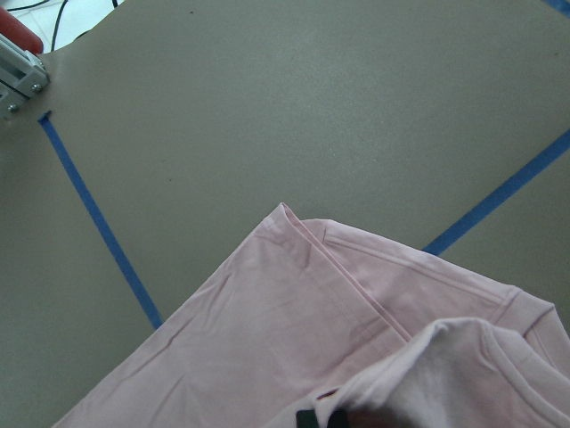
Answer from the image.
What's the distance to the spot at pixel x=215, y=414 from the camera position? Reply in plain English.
From the lens, the spot at pixel x=215, y=414 is about 11.6 in away.
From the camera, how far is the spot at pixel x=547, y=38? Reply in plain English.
The range from the camera to the spot at pixel x=547, y=38 is 12.2 in.
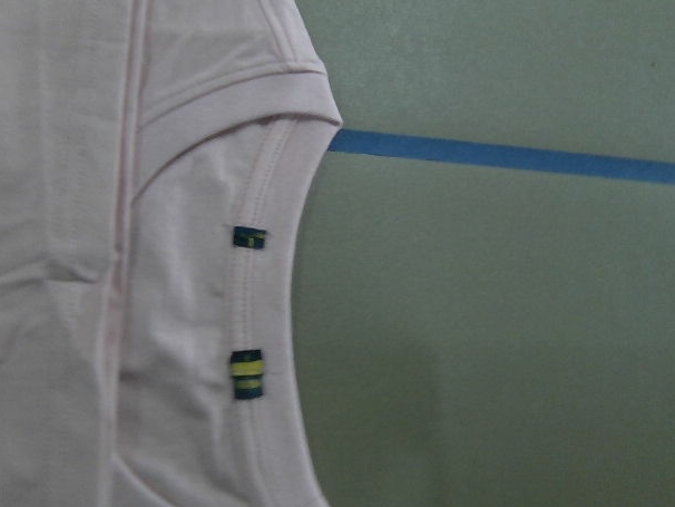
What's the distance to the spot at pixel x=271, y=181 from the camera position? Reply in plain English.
From the lens, the spot at pixel x=271, y=181 is about 8.2 in away.
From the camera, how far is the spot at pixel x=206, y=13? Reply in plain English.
The range from the camera to the spot at pixel x=206, y=13 is 8.4 in.
